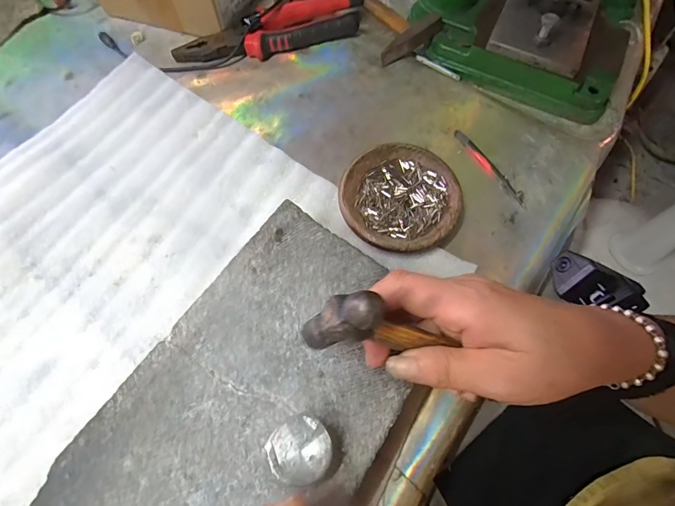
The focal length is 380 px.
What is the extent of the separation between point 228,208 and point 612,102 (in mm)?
463

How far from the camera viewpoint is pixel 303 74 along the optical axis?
434 millimetres

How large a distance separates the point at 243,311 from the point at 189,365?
45 millimetres

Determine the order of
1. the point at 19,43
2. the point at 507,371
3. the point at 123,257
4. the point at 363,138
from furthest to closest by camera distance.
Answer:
the point at 19,43, the point at 363,138, the point at 123,257, the point at 507,371

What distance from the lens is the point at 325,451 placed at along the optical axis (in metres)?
0.207

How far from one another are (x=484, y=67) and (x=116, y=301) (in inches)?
17.62

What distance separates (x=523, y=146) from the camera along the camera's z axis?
39.0 centimetres

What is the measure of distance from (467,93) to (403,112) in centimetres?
8.2

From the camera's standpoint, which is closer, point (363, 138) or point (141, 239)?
point (141, 239)

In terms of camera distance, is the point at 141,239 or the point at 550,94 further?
the point at 550,94

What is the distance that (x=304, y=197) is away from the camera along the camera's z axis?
366 millimetres

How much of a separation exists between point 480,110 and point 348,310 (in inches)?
13.21

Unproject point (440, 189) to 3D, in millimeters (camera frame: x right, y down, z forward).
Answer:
(99, -61, 355)

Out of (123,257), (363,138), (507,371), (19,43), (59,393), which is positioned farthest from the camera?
(19,43)

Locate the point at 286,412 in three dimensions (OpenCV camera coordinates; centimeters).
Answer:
(-3.0, 9.7, 23.4)

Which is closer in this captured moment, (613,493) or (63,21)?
(613,493)

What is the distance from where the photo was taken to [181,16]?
1.475ft

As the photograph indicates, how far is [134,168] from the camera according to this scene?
1.257 feet

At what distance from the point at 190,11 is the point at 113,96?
0.128 m

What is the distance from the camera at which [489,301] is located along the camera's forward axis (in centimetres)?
18.0

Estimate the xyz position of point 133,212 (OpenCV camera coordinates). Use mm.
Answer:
(-185, -37, 362)

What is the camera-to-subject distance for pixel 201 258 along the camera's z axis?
0.340m

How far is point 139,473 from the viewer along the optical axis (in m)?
0.222
